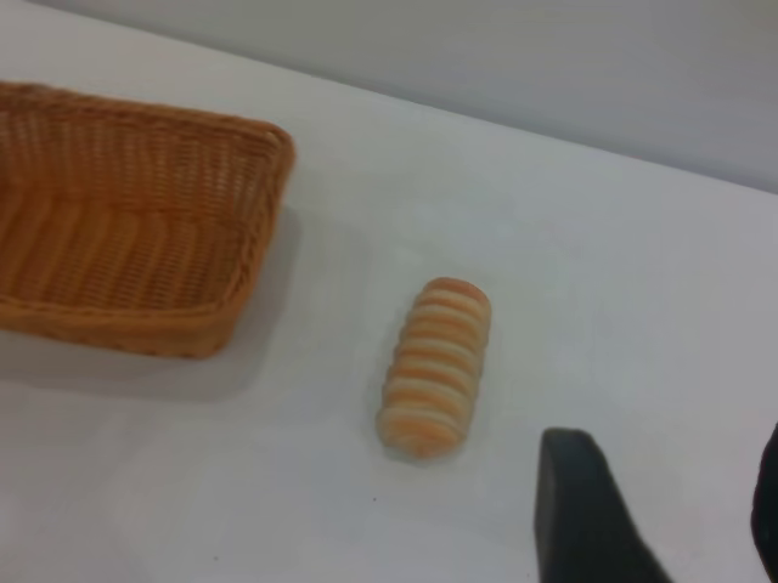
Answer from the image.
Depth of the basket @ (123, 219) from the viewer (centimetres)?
Estimated at 60.7 centimeters.
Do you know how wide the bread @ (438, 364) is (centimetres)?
Probably around 6.3 centimeters.
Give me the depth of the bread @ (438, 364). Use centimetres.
About 50.6 centimeters from the camera.
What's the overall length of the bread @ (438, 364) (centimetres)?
It measures roughly 14.1 centimeters.
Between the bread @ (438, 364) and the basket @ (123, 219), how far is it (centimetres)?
About 29.1 centimeters, straight-line.
